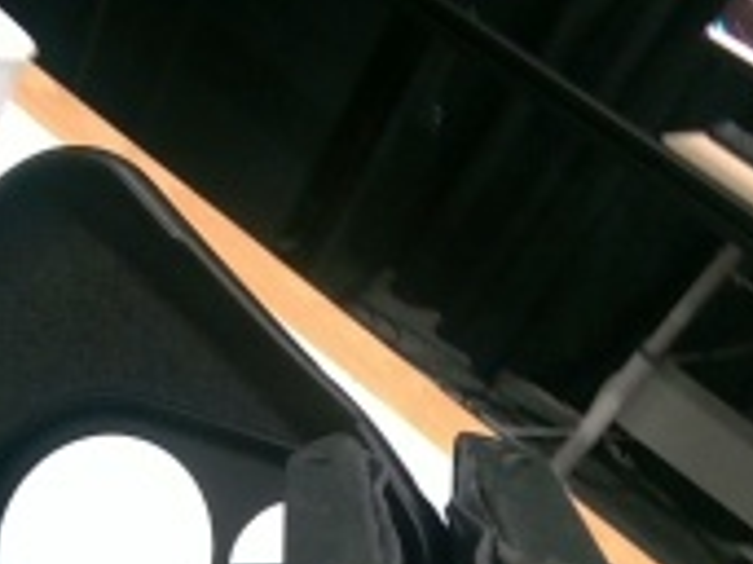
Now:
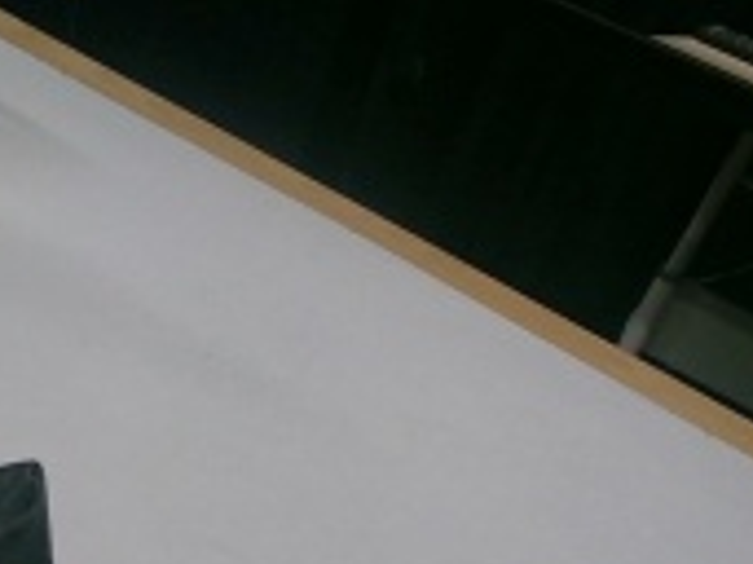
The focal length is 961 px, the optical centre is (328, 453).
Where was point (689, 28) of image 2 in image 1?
[702, 122]
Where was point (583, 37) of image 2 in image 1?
[600, 134]
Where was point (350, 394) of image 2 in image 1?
out of view
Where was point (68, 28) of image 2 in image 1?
[92, 23]
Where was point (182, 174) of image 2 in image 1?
hidden
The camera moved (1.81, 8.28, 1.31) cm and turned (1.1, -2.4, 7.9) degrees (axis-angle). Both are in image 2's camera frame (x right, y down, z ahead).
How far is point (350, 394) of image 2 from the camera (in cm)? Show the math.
Same point in image 1: out of view, so can't triangulate
Estimated depth ~ 35.5 cm
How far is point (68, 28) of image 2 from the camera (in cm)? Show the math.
Same point in image 1: (92, 23)
Lens distortion: small
Without the rotation = (92, 23) rotated by (-1.1, 2.4, -7.9) degrees = (82, 82)
Disparity in y = 82 - 28 = 54 px
Pixels from centre = 82 - 453 = -371 px
Depth = (focal length * move down - pixels from centre * move ahead) / disparity = (961 * 8.28 - (-371) * 1.31) / 54 = (7957.08 - (-486.01)) / 54 = 8443.09 / 54 = 156.4 cm
